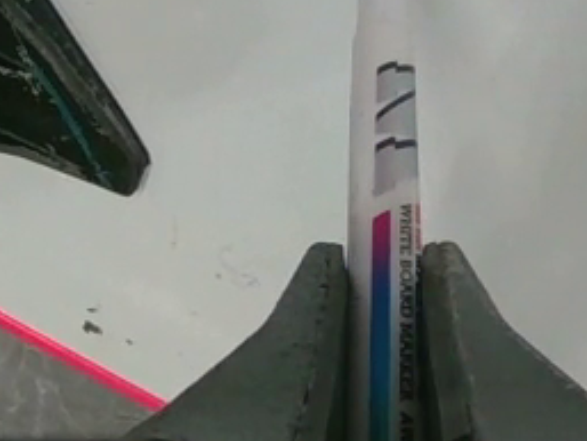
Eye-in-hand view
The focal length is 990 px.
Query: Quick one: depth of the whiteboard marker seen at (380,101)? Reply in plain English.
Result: It's roughly 14.4 centimeters from the lens.
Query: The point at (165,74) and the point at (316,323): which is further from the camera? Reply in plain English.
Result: Looks like the point at (165,74).
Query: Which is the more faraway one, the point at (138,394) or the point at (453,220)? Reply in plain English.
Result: The point at (138,394) is the more distant one.
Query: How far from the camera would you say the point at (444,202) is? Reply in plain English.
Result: I'd estimate 22.2 centimeters.
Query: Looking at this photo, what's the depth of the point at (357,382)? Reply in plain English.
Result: 11.7 centimeters from the camera.
